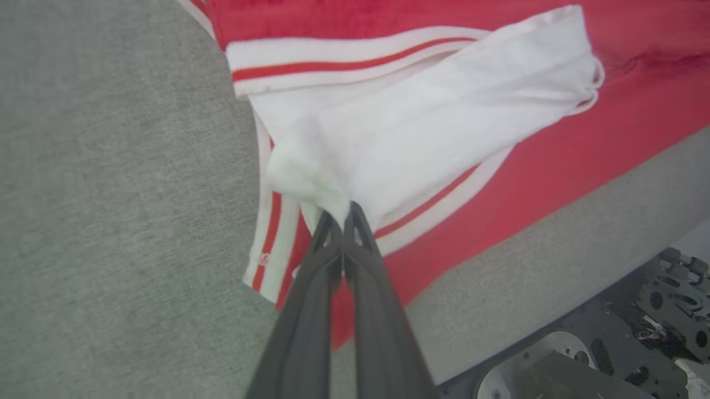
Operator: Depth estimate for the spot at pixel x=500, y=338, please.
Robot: 149 mm
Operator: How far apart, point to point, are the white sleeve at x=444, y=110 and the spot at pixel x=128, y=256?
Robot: 157 mm
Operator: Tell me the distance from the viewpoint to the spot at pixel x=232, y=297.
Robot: 122 mm
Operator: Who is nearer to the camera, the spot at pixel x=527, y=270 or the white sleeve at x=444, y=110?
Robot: the white sleeve at x=444, y=110
